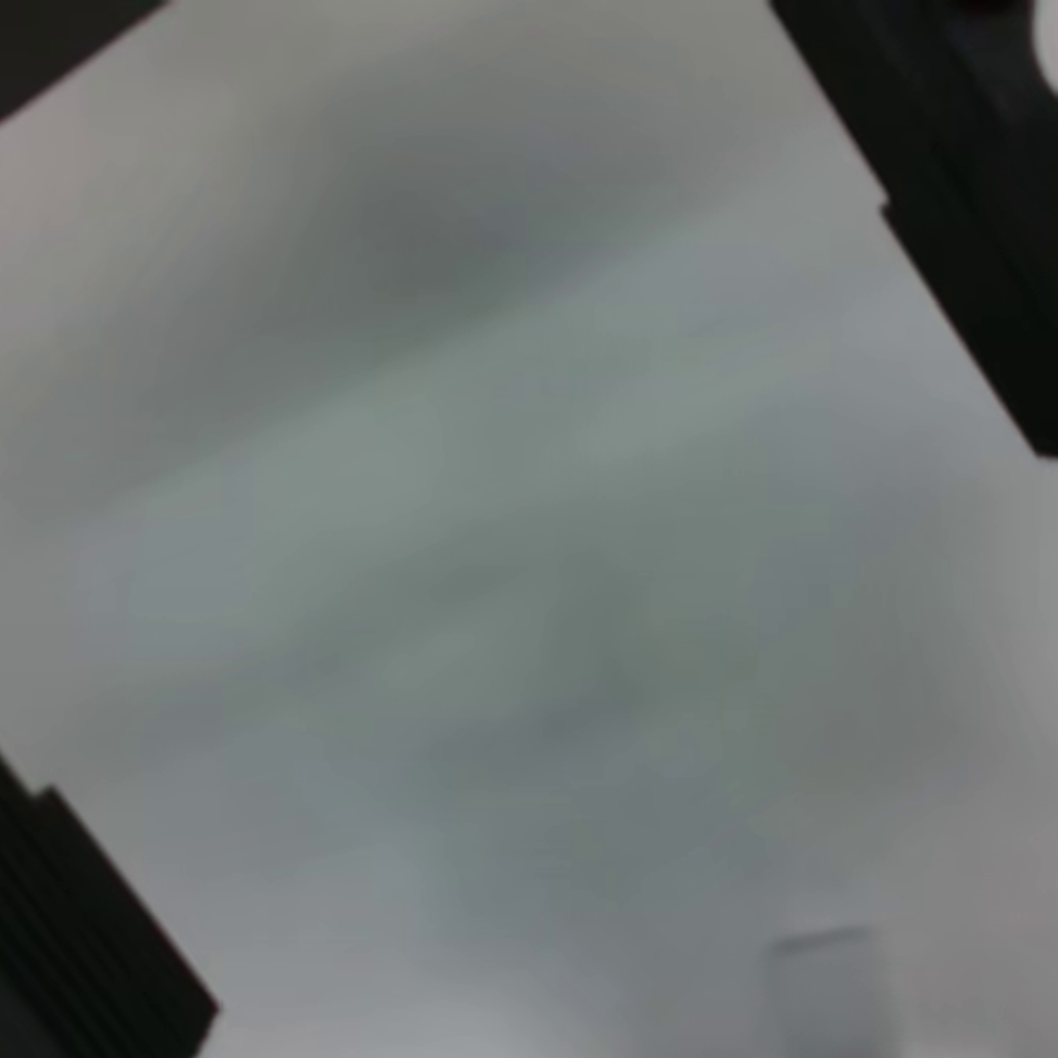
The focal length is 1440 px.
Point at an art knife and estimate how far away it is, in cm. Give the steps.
Location: (826, 1035)
Opposite edges: (777, 1045), (898, 1031)
Size in pixels = √((898 − 777)² + (1045 − 1031)²) = 122 px
True size ≈ 1.5 cm
Distance = focal length × true size ÷ size in pixels = 1440 × 1.5 ÷ 122 = 17.7 cm
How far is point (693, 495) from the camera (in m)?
0.193
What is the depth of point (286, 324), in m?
0.205
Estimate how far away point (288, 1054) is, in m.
0.199
